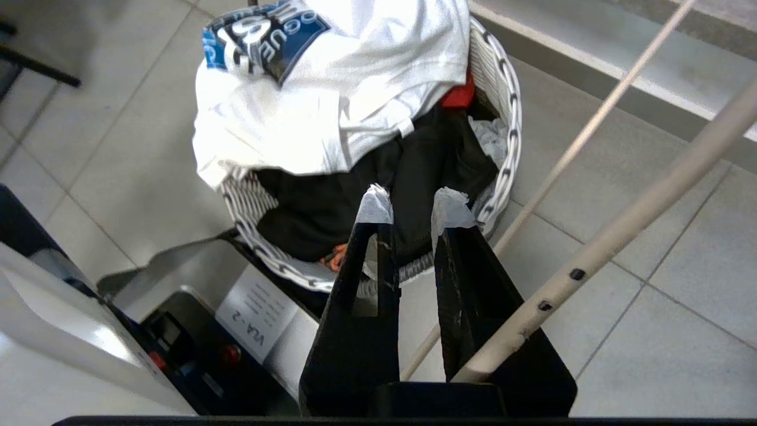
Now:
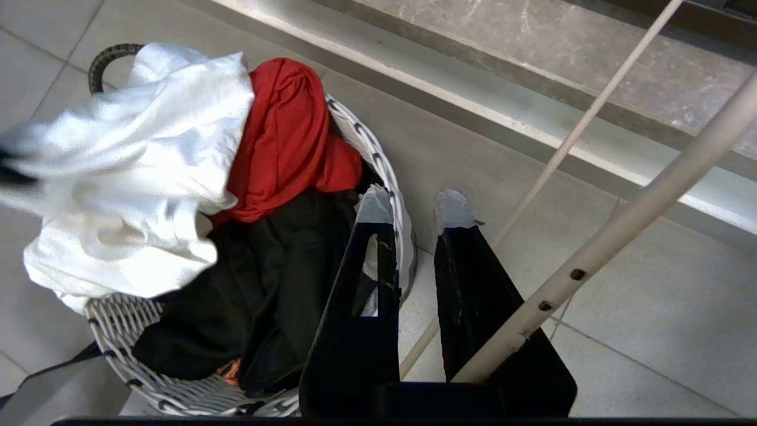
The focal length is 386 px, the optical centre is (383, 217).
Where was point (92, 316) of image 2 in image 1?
[226, 192]
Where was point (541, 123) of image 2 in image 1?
[656, 72]
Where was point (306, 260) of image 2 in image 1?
[423, 155]
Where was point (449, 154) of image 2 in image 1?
[547, 107]
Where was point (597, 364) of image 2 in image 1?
[683, 331]
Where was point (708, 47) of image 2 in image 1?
out of view
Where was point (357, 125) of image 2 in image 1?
[486, 34]
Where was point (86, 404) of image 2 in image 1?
[204, 280]
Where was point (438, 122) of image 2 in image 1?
[538, 75]
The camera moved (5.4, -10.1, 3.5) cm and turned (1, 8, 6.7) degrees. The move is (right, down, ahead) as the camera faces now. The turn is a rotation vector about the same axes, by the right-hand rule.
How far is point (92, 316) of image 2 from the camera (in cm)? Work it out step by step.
In image 1: (226, 192)
Lens distortion: small
With the camera's turn undone = (226, 192) rotated by (-1, -8, -6.7) degrees = (158, 220)
Parallax in y = 220 - 316 = -96 px
Pixels from centre = 220 - 217 = 3 px
Depth = (focal length × move down - pixels from centre × move ahead) / parallax = (386 × (-10.1) - 3 × 3.5) / (-96) = (-3898.6 - 10.5) / (-96) = -3909.1 / (-96) = 40.7 cm
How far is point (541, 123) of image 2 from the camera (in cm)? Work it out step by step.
In image 1: (656, 72)
Lens distortion: small
With the camera's turn undone = (656, 72) rotated by (-1, -8, -6.7) degrees = (564, 65)
Parallax in y = 65 - 123 = -58 px
Pixels from centre = 65 - 217 = -152 px
Depth = (focal length × move down - pixels from centre × move ahead) / parallax = (386 × (-10.1) - (-152) × 3.5) / (-58) = (-3898.6 - (-532)) / (-58) = -3366.6 / (-58) = 58.0 cm
